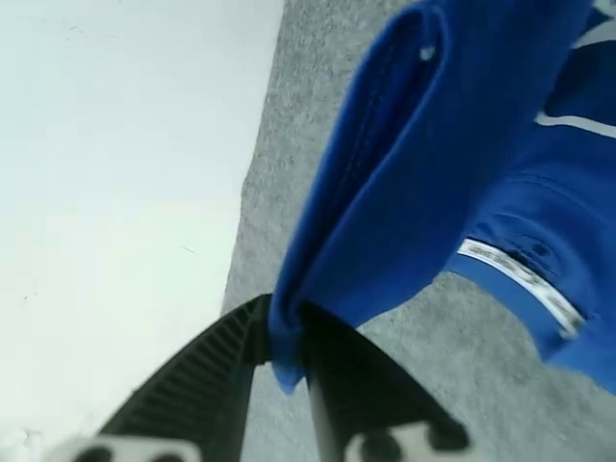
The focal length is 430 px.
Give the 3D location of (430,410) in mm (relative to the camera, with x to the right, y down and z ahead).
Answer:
(24, 35, 85)

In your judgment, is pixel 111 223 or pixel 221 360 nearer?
pixel 221 360

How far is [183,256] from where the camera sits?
1.383ft

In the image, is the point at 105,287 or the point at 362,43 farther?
the point at 105,287

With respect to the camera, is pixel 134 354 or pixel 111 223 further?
pixel 134 354

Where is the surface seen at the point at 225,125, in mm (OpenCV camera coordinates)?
(-70, -92, 377)

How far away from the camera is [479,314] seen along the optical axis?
0.837 ft

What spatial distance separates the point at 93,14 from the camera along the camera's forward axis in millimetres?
289

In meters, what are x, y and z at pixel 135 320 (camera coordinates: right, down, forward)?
(-0.167, 0.086, 0.427)

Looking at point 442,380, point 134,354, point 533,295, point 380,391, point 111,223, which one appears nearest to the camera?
point 380,391

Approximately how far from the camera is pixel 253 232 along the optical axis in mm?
415

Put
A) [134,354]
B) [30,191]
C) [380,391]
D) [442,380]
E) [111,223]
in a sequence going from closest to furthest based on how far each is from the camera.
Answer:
[380,391]
[442,380]
[30,191]
[111,223]
[134,354]

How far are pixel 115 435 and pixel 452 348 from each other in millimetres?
232

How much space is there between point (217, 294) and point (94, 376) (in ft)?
0.465

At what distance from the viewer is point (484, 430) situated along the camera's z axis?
0.857 ft

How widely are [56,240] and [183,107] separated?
0.146 meters

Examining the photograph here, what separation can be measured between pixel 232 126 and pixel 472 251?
24.6 cm

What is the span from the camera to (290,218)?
37.2cm

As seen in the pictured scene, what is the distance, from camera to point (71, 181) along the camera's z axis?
33.3 centimetres

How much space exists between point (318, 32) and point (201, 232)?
208 mm

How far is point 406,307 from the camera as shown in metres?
0.293

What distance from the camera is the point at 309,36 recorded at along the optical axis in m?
0.331

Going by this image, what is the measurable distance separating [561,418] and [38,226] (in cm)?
37.0
